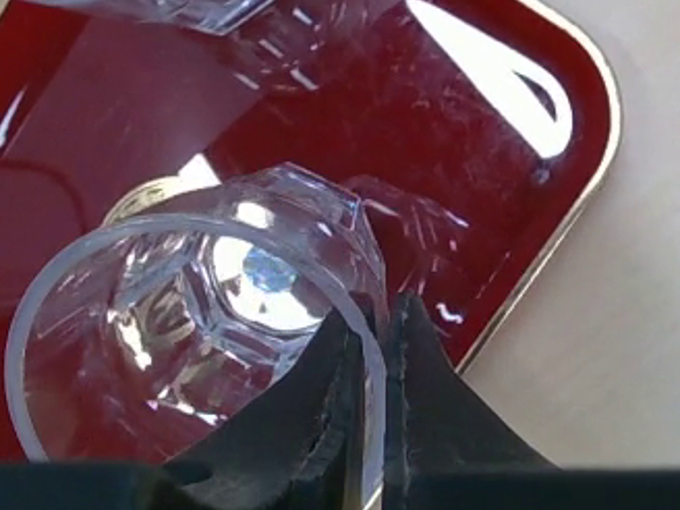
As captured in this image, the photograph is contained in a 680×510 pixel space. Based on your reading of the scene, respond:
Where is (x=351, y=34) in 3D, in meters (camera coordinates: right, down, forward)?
(0.003, -0.062, 0.227)

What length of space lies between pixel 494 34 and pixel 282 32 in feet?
0.20

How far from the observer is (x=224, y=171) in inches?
9.43

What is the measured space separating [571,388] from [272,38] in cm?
12.8

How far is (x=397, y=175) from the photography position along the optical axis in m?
0.23

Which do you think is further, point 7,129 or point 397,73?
point 7,129

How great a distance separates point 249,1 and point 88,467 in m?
0.20

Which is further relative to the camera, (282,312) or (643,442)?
(643,442)

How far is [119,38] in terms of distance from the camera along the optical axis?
245 millimetres

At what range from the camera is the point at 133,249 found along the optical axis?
17.2 cm

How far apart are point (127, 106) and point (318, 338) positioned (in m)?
0.15

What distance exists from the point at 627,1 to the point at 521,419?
117 millimetres

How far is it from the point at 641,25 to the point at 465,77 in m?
0.05

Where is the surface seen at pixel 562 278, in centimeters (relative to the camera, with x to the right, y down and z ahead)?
(6.0, 0.6, 21.8)

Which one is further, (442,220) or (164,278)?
(442,220)

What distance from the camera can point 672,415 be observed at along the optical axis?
21.3 centimetres

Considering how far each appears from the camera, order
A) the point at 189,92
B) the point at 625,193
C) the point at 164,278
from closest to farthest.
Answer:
1. the point at 164,278
2. the point at 625,193
3. the point at 189,92

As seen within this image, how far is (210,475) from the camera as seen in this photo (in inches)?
2.94

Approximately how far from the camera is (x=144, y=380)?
182 mm

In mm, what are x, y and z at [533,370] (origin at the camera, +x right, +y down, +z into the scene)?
(53, 31, 221)

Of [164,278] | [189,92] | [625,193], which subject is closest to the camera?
[164,278]

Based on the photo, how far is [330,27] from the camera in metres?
0.23

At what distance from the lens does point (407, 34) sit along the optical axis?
0.22 m
